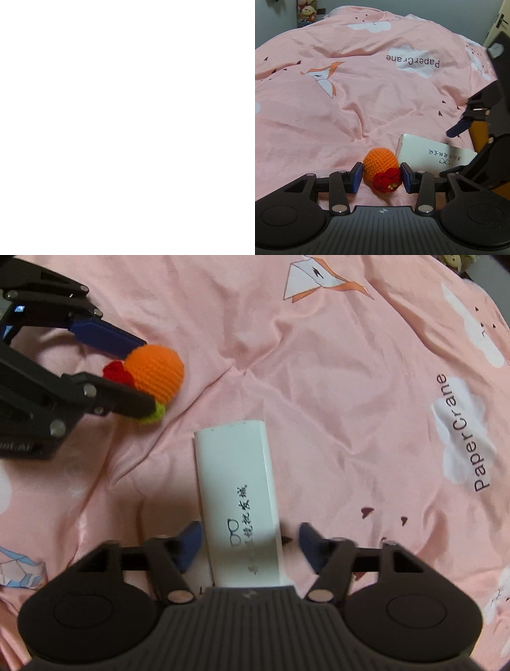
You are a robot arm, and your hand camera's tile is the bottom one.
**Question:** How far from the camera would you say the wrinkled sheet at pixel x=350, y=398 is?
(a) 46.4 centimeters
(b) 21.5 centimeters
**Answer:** (b) 21.5 centimeters

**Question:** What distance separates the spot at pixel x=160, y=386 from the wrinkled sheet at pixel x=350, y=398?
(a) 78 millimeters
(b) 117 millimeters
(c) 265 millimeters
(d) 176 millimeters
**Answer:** (d) 176 millimeters

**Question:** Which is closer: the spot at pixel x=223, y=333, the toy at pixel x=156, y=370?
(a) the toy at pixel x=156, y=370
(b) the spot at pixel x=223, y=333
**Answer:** (a) the toy at pixel x=156, y=370

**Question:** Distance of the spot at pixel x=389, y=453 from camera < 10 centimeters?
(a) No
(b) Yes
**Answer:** (a) No

